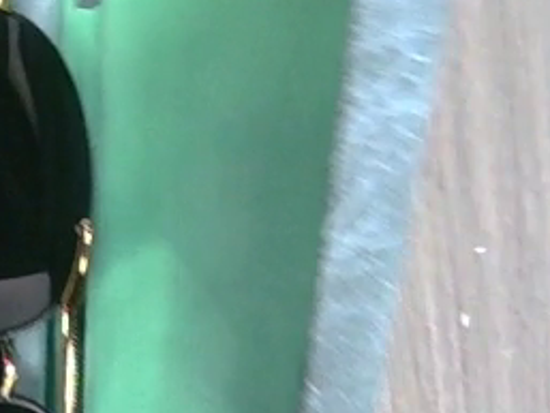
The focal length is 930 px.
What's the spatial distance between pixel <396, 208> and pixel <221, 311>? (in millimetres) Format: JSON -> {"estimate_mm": 35}
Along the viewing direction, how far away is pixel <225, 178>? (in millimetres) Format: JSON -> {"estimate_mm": 147}
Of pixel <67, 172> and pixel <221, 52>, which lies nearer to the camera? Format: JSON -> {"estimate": "pixel <221, 52>"}
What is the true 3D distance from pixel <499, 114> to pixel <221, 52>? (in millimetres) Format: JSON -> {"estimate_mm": 141}
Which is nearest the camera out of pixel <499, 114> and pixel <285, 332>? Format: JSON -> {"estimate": "pixel <285, 332>"}
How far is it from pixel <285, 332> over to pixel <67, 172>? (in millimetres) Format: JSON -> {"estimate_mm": 53}
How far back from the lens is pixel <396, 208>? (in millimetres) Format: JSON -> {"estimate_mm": 135}
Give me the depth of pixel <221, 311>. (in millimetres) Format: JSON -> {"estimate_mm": 154}
